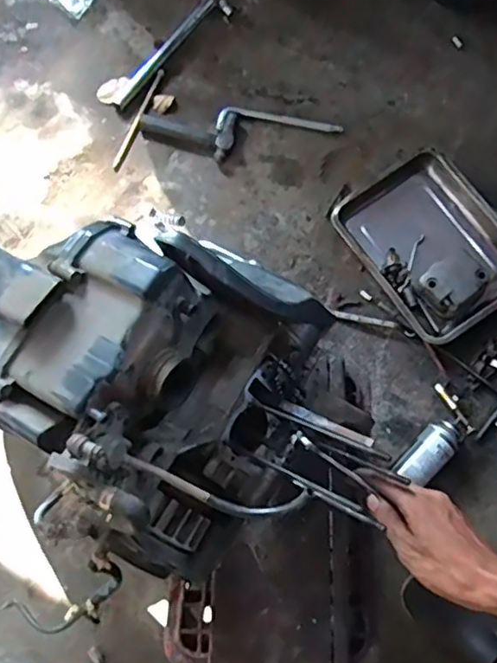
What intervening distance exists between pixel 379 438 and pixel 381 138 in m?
0.638

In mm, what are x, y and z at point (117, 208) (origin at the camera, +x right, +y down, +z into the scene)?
(-272, -255, 1217)

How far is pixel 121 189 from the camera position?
4.023 feet

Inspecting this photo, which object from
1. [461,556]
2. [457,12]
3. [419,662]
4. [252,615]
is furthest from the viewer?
[457,12]

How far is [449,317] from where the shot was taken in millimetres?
1125

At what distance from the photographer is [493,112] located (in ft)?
4.023

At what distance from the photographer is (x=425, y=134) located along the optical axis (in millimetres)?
1279

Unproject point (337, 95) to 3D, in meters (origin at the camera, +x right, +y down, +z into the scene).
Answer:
(0.193, -0.509, 1.269)

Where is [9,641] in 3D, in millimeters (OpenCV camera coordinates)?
(-413, 536, 1006)

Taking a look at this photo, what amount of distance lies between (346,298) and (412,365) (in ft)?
0.610

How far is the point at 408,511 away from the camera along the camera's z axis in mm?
532

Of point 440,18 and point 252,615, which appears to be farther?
point 440,18

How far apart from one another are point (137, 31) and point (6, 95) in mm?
316

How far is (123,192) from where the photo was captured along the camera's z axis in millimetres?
1225

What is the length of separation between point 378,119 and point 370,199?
0.208m

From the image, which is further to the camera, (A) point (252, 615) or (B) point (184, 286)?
(A) point (252, 615)

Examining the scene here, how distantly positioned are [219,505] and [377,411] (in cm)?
66.1

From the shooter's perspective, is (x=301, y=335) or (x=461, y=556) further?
(x=301, y=335)

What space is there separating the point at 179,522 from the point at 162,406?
153mm

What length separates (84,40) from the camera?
4.239ft

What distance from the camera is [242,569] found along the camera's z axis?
75.8 centimetres

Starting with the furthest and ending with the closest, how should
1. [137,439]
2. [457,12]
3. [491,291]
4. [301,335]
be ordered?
[457,12], [491,291], [301,335], [137,439]

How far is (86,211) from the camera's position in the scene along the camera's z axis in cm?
121.0
